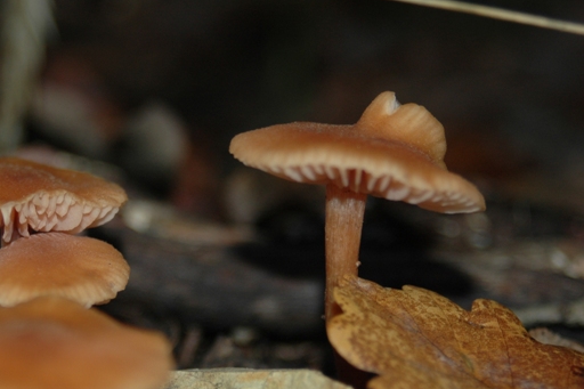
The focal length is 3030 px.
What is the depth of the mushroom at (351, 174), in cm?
46.0
